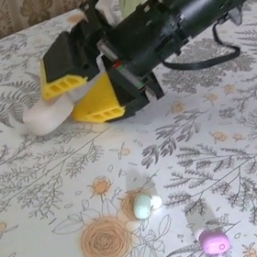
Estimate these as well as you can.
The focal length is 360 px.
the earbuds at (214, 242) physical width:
0.020 m
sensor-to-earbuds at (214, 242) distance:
0.261 m
